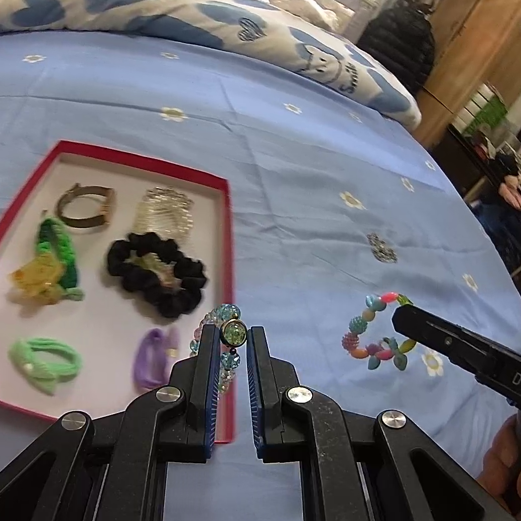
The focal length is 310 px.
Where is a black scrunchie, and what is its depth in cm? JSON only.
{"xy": [135, 278], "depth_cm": 24.3}
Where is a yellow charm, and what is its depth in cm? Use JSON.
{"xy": [38, 278], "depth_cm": 19.9}
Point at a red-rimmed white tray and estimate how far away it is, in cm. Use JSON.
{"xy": [105, 326], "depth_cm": 22.5}
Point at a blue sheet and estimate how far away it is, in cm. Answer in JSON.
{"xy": [291, 144], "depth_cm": 54.0}
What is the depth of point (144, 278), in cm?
24.3
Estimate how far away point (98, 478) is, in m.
0.062
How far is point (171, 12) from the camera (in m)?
0.625
